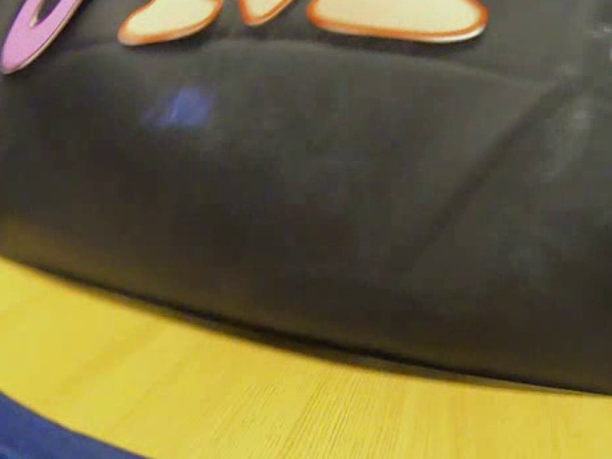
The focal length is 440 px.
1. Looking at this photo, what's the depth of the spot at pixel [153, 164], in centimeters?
41.2 cm
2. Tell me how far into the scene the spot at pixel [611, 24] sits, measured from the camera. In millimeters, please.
245 mm
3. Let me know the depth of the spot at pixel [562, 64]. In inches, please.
10.5 in
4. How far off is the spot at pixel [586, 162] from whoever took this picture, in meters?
0.285 m
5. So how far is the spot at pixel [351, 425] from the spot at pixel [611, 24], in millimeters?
429 mm
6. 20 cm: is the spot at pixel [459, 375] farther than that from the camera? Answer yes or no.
Yes
